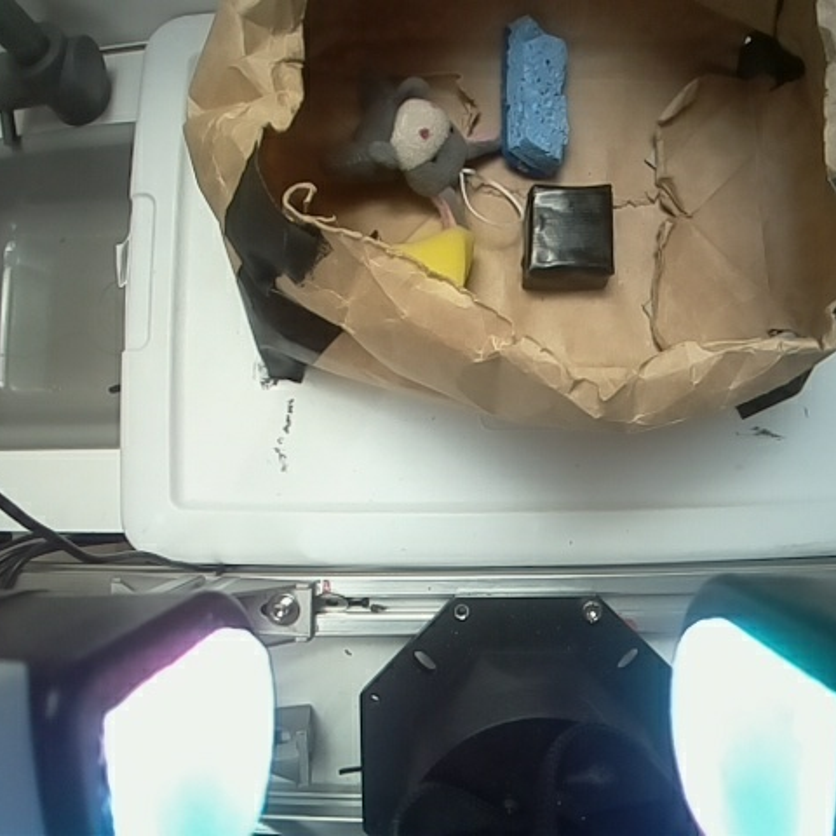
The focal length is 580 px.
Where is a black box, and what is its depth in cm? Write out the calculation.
Position in the image: (566, 232)
Edge pixels: (568, 187), (568, 289)
Apparent span = 289 − 187 = 102 px
Actual span ≈ 4.9 cm
Distance from the camera = focal length × actual span ÷ apparent span = 580 × 4.9 ÷ 102 = 27.9 cm
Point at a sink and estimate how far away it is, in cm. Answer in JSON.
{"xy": [26, 296], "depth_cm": 36.7}
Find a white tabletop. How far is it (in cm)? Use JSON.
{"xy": [514, 479], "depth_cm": 28.5}
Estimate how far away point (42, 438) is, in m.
0.31
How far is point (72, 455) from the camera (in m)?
0.30
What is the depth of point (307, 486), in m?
0.29
